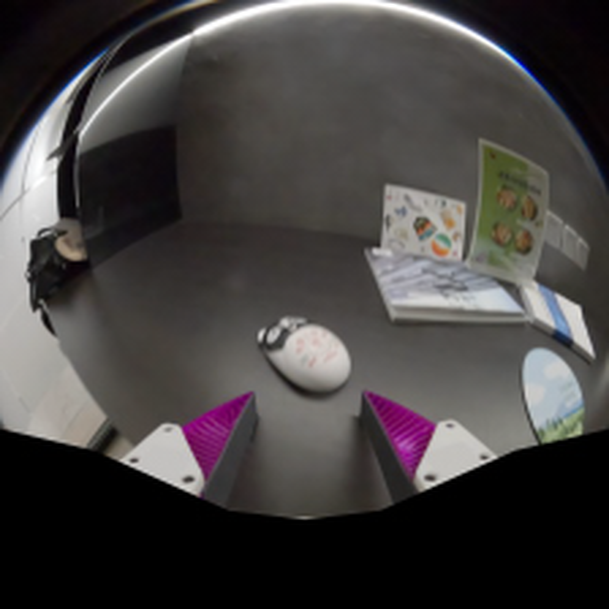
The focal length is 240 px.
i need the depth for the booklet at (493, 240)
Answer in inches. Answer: Along the camera's viewing axis, the booklet at (493, 240) is 15.3 in out.
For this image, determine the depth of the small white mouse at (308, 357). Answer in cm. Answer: From the viewpoint of this photo, the small white mouse at (308, 357) is 20.8 cm away.
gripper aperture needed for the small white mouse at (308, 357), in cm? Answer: Measured across, the small white mouse at (308, 357) comes to 5.7 cm.
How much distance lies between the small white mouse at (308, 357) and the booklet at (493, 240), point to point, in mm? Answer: The actual distance between the small white mouse at (308, 357) and the booklet at (493, 240) is close to 493 mm.
